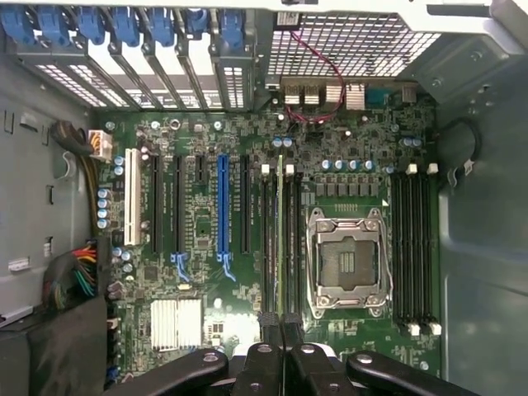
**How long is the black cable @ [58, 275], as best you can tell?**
3.7 centimetres

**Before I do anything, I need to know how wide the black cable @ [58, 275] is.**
2.1 centimetres

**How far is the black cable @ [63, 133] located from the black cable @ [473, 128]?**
31.9 centimetres

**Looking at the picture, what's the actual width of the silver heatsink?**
4.4 centimetres

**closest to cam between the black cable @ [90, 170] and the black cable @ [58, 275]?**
the black cable @ [58, 275]

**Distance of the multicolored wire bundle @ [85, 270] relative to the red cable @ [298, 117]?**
23.1 centimetres

